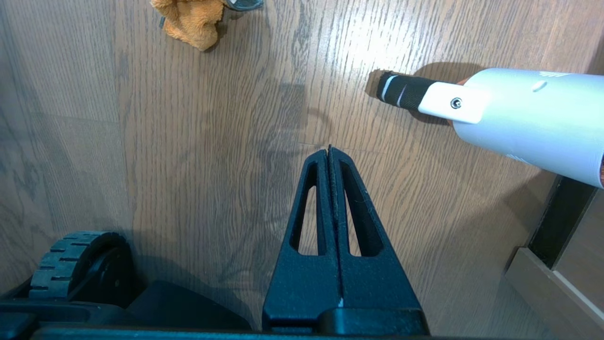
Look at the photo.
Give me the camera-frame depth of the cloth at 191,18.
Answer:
31.3 cm.
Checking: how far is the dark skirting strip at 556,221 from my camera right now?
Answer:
43.3 cm.
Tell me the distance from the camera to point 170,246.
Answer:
49.3 cm.
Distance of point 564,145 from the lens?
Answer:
21.6 cm.
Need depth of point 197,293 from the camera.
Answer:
52.1 cm.
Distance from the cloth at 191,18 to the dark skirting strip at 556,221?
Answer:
55.6 cm.
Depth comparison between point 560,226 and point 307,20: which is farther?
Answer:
Point 560,226.
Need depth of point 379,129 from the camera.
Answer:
41.0 cm.
